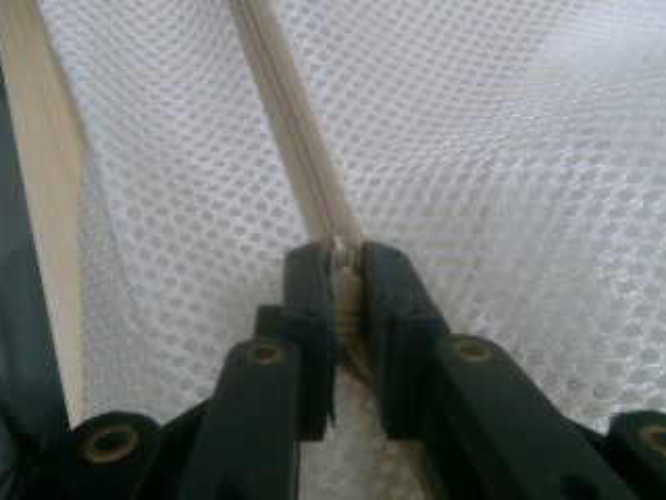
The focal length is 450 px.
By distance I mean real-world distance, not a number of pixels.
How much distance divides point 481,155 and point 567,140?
19 mm

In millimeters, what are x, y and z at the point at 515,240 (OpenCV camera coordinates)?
(39, -2, 101)

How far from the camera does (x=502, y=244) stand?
101 millimetres

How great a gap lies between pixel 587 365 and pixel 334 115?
0.082 meters

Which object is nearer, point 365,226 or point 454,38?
point 365,226

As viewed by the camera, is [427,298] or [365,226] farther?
[365,226]

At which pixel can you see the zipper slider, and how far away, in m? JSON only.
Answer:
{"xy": [340, 255], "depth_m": 0.100}

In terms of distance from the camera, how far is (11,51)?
16.2cm

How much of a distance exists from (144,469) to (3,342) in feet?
0.669

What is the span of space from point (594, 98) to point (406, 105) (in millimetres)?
46

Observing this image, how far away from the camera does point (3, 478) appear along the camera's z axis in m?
0.186

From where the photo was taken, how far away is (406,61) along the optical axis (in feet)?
0.453

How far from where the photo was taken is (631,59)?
0.131 metres

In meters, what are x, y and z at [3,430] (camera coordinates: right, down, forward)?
(-0.150, 0.082, 0.193)

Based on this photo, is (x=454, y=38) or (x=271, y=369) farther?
(x=454, y=38)

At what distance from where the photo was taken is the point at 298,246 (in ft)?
0.318

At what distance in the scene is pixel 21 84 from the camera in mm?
157

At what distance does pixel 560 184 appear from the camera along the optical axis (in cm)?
10.3
